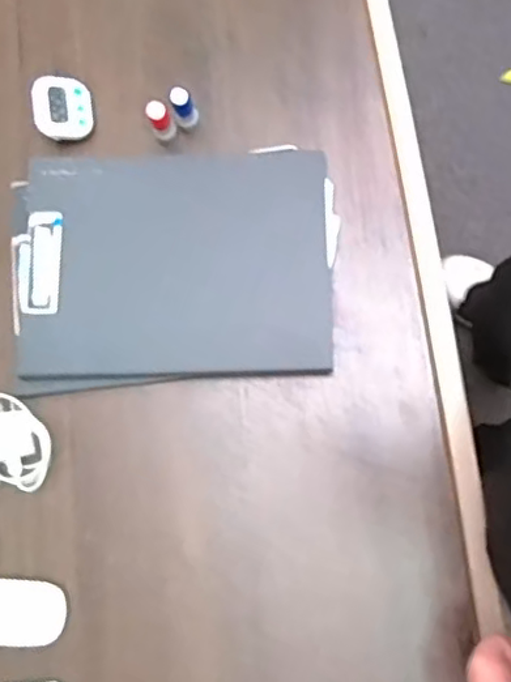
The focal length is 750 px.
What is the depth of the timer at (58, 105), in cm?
82.0
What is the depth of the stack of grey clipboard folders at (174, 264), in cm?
77.5
